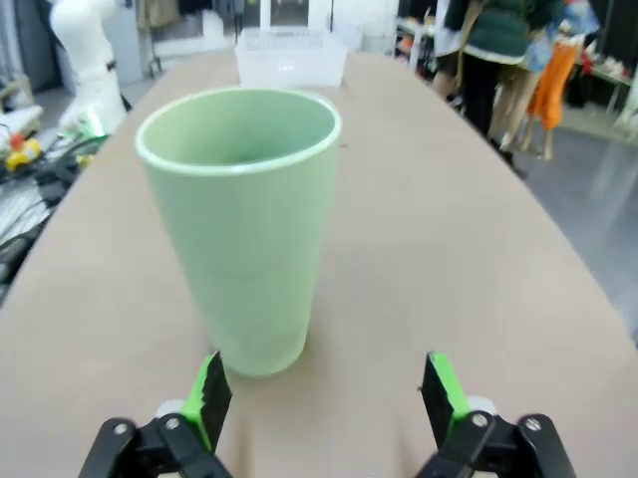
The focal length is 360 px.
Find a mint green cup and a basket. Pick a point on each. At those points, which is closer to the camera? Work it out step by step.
Mint green cup: at (242, 268), depth ≈ 15.3 cm
Basket: at (282, 57), depth ≈ 59.8 cm
Compare the depths: 15.3 < 59.8
Closer: mint green cup
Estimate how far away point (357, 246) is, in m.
0.329
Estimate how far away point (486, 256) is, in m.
0.327
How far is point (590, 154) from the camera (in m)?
2.724
